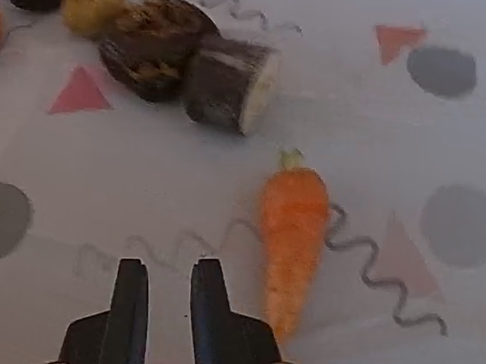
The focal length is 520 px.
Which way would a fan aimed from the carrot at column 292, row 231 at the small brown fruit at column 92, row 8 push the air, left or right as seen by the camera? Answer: Left.
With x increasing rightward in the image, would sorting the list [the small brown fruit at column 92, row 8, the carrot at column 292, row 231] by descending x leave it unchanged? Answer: No.
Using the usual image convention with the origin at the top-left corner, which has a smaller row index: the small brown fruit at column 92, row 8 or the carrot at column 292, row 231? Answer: The small brown fruit.
